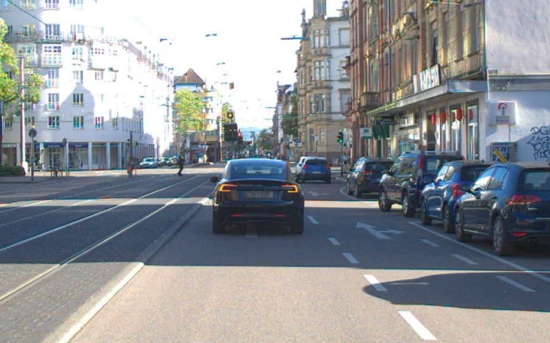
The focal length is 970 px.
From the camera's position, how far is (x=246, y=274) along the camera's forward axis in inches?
517

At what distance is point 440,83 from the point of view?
3629 cm

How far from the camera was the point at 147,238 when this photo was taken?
17729mm

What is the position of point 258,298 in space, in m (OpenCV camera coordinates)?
(-0.19, 1.38, 11.10)

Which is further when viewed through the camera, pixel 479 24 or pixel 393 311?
pixel 479 24

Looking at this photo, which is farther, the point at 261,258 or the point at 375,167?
the point at 375,167

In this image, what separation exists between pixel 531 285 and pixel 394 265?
2394 millimetres

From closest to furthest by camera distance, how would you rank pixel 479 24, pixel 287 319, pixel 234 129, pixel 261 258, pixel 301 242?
pixel 287 319
pixel 261 258
pixel 301 242
pixel 479 24
pixel 234 129

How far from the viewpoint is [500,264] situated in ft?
47.9

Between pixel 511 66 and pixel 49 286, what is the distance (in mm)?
25924

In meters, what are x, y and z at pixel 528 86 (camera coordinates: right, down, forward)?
(9.08, -2.90, 34.65)

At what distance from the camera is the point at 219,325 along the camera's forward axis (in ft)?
30.8

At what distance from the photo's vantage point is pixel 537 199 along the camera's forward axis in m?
15.3

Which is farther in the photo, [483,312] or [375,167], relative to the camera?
[375,167]

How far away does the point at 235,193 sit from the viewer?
18378mm

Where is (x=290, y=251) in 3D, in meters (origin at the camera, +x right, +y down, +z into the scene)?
(0.27, 1.26, 16.12)

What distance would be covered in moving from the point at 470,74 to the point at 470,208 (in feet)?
64.0

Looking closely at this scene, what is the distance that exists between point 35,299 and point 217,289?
2.19 meters

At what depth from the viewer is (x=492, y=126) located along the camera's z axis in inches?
1367

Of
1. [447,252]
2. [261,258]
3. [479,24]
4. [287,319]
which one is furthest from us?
[479,24]

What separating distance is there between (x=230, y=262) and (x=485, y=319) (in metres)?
5.43

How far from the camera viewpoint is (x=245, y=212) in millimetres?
18337

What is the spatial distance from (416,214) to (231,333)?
17384 millimetres
